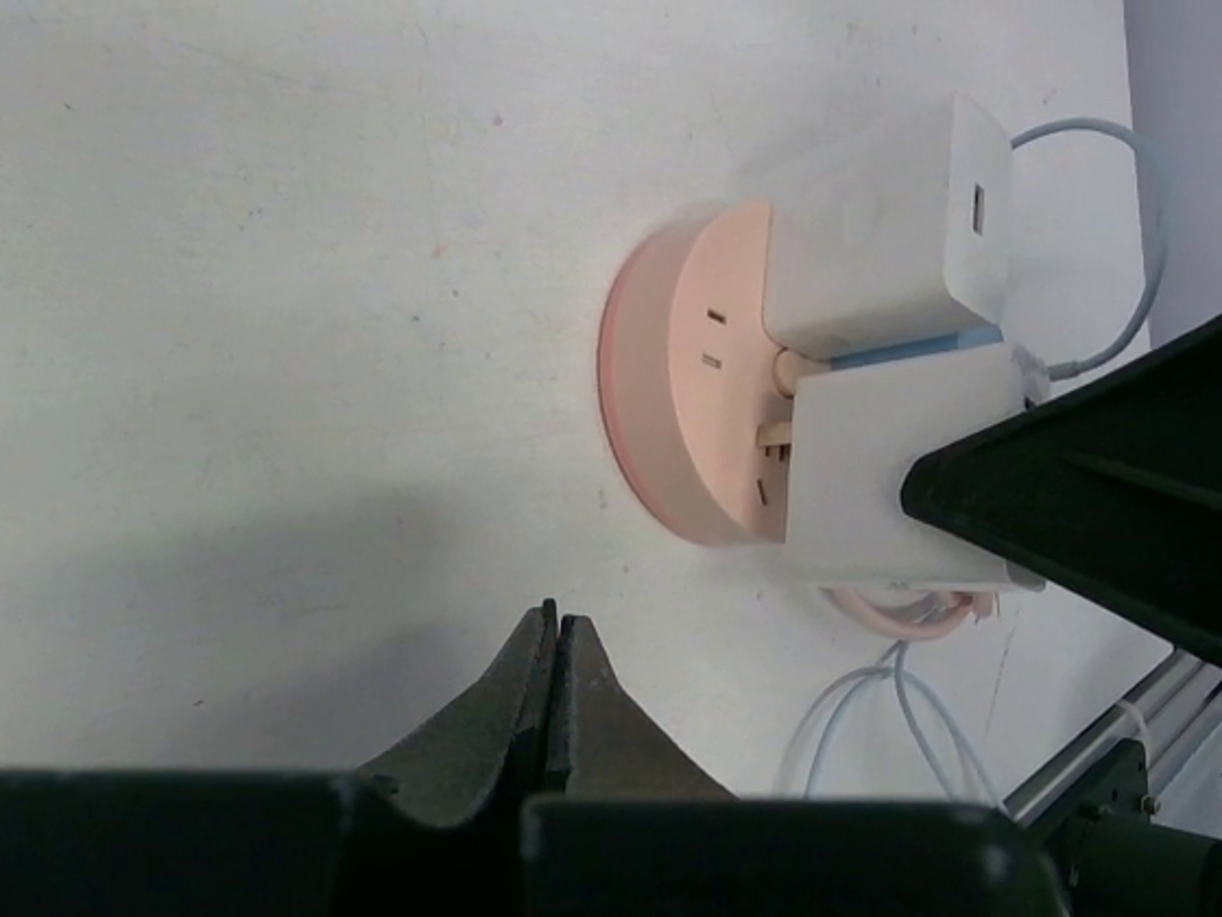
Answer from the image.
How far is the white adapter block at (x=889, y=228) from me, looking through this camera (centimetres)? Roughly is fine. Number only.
21
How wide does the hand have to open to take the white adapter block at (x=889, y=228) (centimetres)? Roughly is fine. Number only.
6
